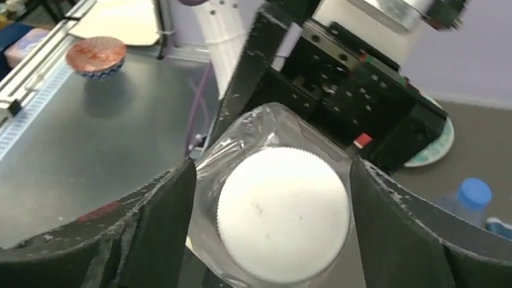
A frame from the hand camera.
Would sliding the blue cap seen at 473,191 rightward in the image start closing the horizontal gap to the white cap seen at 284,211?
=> no
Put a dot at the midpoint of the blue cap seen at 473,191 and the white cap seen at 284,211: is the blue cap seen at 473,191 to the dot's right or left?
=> right
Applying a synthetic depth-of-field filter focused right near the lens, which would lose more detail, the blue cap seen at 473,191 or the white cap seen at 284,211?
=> the blue cap
